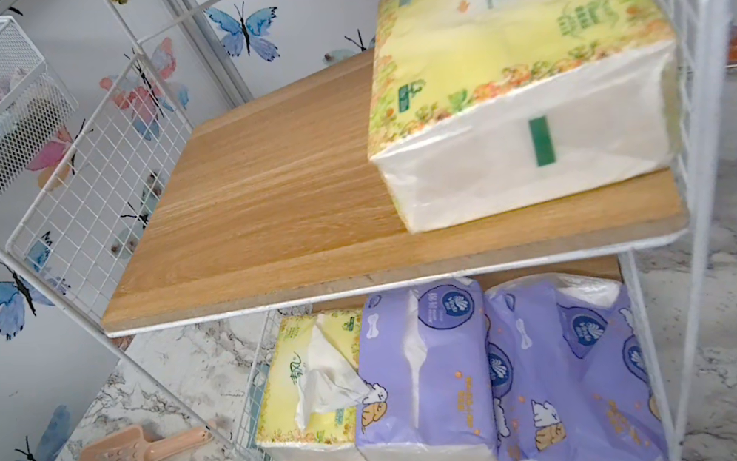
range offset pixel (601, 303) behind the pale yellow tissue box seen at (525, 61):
9.0 inches.
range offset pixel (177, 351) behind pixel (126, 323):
13.0 inches.
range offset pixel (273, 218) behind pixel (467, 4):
2.3 inches.
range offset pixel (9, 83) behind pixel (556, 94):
11.6 inches.
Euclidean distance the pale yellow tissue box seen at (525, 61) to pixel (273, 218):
5.8 inches.
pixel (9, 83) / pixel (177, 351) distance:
13.6 inches.
